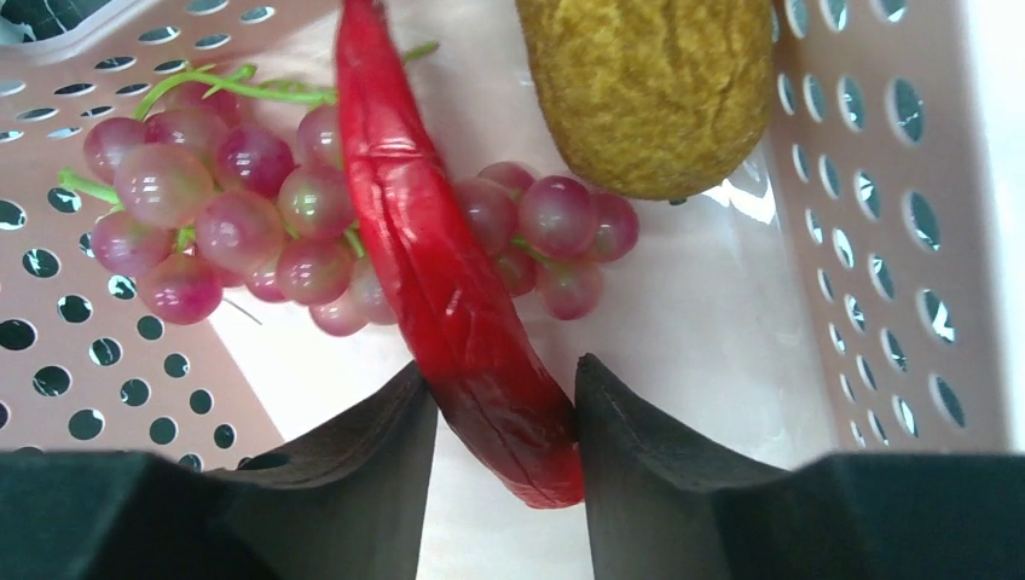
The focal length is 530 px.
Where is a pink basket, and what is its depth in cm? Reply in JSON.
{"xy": [870, 242], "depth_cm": 8.8}
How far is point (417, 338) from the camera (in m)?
0.109
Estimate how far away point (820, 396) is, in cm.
15.3
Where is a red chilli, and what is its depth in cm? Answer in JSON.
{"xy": [449, 278], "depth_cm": 10.3}
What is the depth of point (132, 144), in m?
0.126
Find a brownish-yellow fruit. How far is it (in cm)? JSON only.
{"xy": [654, 85], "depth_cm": 8.1}
